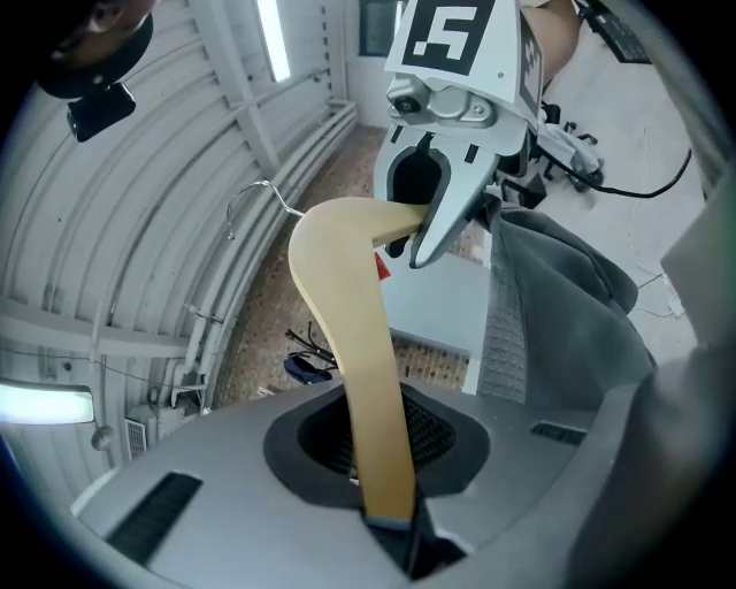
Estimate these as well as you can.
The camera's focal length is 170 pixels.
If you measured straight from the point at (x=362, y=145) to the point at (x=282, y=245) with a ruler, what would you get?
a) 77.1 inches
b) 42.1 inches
a
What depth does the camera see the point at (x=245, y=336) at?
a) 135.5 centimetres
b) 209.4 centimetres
a
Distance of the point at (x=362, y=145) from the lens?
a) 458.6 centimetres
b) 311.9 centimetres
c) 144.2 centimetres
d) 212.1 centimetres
d
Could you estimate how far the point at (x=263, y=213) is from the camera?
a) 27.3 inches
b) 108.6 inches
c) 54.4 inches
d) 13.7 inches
c
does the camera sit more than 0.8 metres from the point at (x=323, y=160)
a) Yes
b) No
a
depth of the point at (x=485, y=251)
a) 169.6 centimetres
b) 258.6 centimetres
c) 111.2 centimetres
a
